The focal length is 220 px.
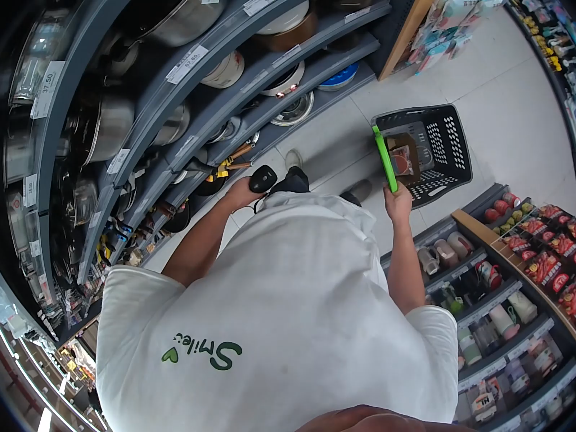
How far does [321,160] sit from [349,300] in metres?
1.20

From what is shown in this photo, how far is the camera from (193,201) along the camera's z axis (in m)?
1.46

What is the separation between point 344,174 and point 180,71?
115.7 cm

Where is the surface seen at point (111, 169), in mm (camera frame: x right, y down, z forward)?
(-474, -125, 441)

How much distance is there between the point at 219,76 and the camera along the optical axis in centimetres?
51.5

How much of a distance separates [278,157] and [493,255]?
1.39 m

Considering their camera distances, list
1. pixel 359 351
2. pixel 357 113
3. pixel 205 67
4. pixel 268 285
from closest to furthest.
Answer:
pixel 359 351
pixel 268 285
pixel 205 67
pixel 357 113

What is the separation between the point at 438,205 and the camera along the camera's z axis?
127.5 centimetres

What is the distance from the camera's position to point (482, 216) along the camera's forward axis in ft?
3.30

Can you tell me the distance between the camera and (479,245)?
85.0cm

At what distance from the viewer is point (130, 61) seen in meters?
0.36

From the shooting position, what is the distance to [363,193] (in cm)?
126.0

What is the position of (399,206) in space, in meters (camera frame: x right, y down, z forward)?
(0.294, -0.027, 0.530)

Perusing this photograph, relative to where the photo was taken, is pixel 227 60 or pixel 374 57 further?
pixel 374 57

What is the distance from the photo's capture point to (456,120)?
70.0 cm

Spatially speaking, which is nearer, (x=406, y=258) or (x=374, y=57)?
(x=406, y=258)

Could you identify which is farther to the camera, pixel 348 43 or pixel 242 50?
pixel 348 43

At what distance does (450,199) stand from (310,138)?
105.6 centimetres

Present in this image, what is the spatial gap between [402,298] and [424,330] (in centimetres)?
17.0

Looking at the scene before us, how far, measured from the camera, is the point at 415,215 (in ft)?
4.30

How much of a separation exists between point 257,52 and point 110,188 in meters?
0.60

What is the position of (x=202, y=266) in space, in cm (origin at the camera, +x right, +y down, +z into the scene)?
(-16.1, 9.4, 38.8)

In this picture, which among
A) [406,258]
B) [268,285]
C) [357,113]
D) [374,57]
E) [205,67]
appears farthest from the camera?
[357,113]
